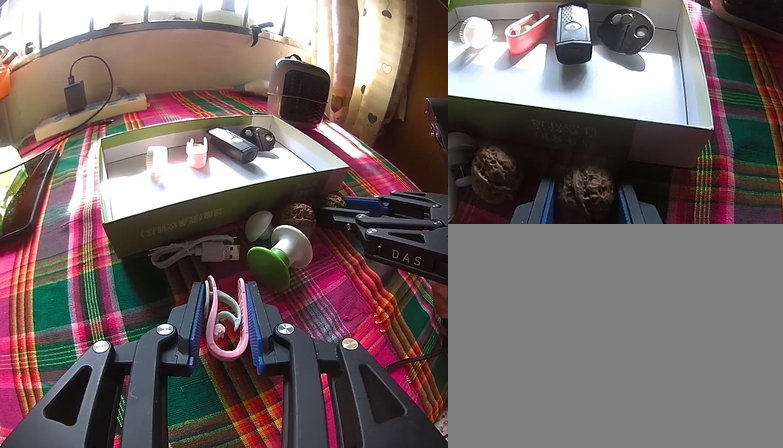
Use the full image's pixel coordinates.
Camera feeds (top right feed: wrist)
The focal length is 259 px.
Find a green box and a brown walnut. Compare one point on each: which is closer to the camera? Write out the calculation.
Green box: at (500, 109), depth ≈ 12.9 cm
Brown walnut: at (586, 194), depth ≈ 10.6 cm
Compare the depths: 10.6 < 12.9
Answer: brown walnut
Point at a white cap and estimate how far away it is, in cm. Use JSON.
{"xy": [477, 31], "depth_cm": 20.7}
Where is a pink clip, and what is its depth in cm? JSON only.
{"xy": [525, 36], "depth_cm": 20.3}
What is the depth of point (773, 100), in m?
0.166
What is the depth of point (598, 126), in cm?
12.2
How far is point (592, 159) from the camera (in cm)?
12.2
